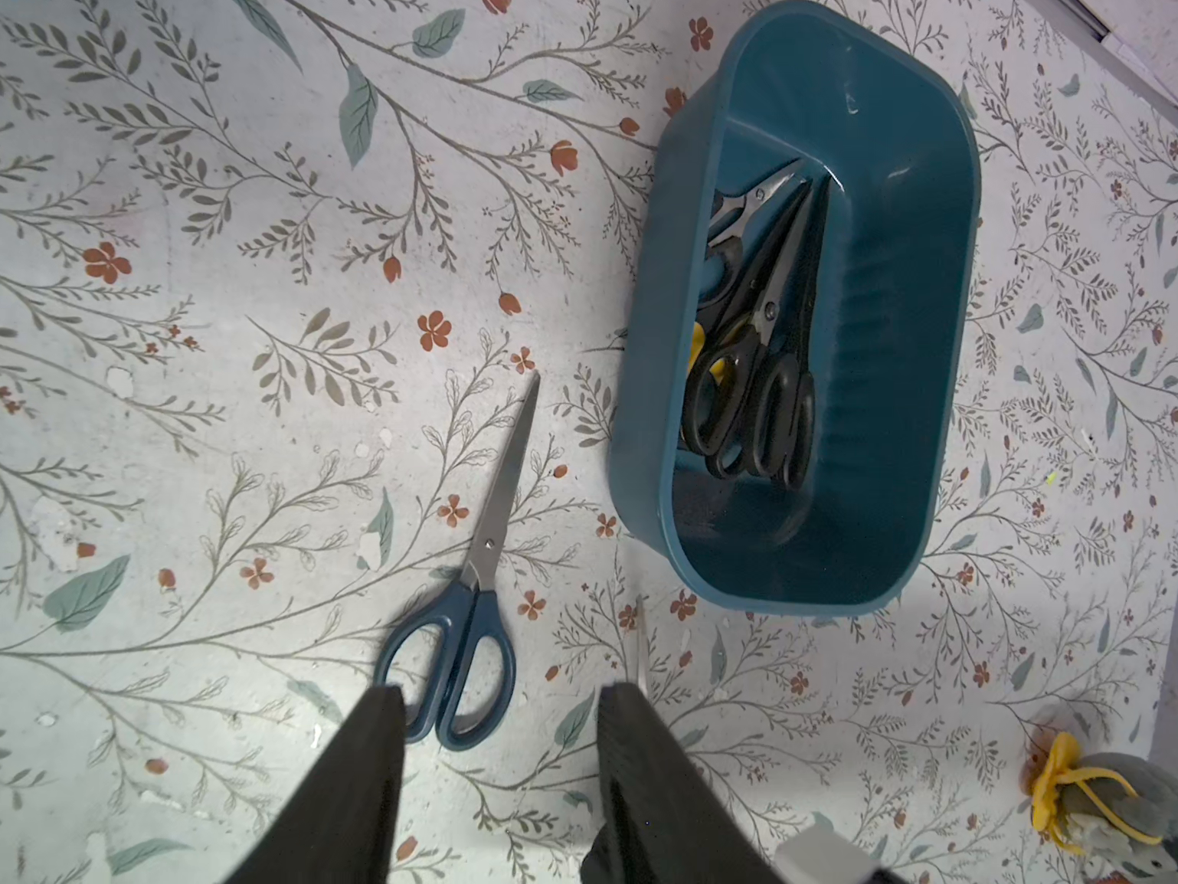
The estimated length of the teal storage box is 239 mm.
The teal storage box is roughly 165 mm across.
The z-distance from the camera to the teal storage box is 283 mm.
